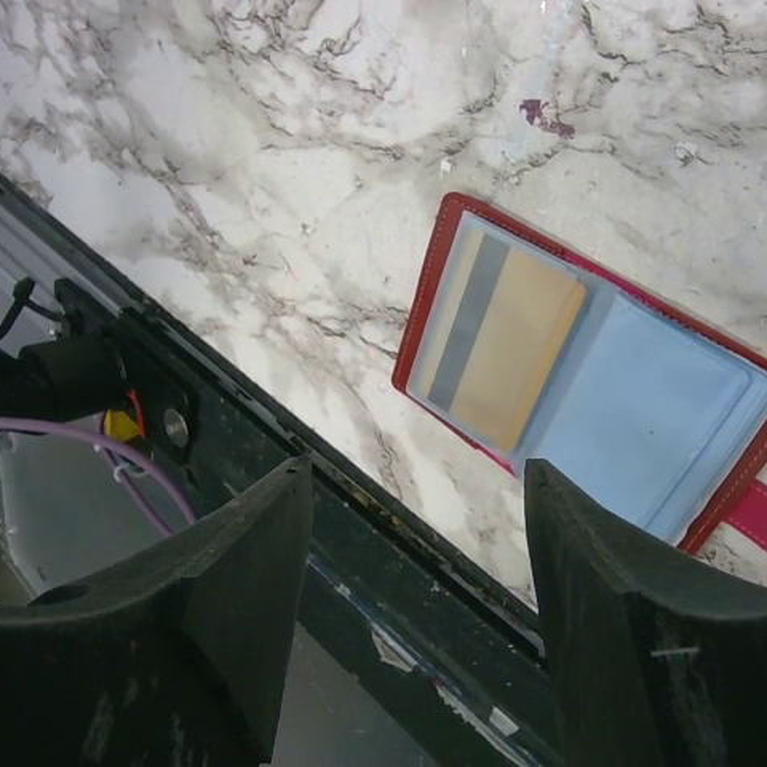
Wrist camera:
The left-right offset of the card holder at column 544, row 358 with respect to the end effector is 5 centimeters to the right.
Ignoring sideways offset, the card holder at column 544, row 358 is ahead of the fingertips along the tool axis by 9 centimeters.
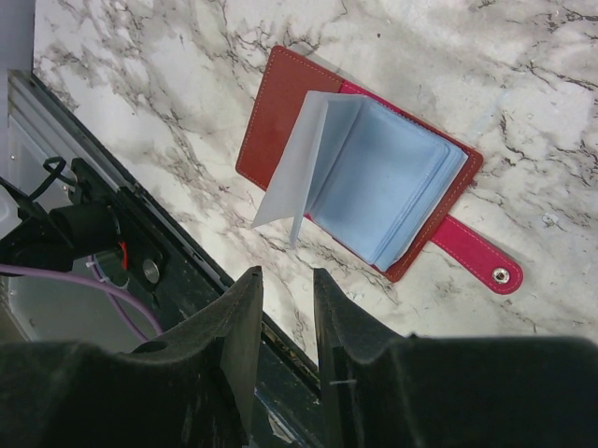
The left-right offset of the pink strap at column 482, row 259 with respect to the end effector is 11 centimeters to the right.
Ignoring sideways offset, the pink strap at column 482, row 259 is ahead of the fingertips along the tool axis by 4 centimeters.
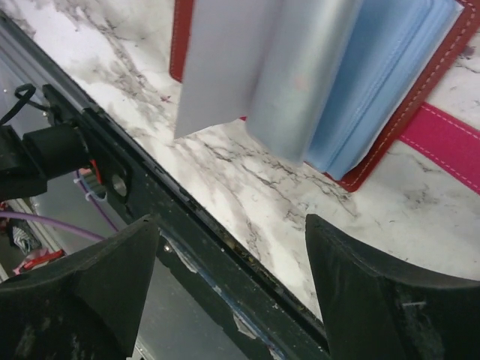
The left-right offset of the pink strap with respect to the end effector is 10 centimeters to the right.
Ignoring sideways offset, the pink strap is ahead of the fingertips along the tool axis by 2 centimeters.
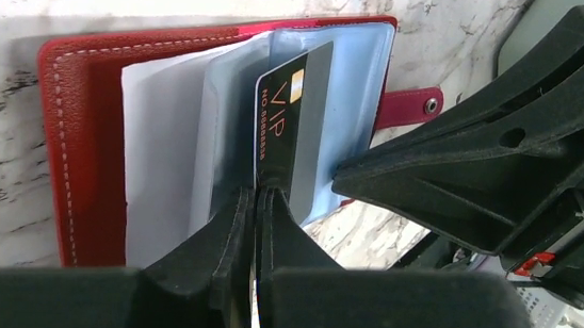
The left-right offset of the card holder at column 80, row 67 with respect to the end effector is 4 centimeters to the left.
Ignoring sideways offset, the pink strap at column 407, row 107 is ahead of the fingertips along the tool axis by 8 centimeters.
